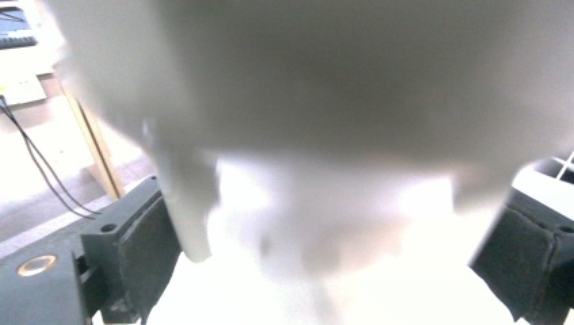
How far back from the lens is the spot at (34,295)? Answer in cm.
5.2 cm.
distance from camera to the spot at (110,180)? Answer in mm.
1543 mm.
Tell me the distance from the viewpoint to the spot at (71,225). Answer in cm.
144.6 cm.
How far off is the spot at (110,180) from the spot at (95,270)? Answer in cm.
172.8 cm.
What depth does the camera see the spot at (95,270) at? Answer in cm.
6.4 cm.
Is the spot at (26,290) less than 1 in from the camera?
No.
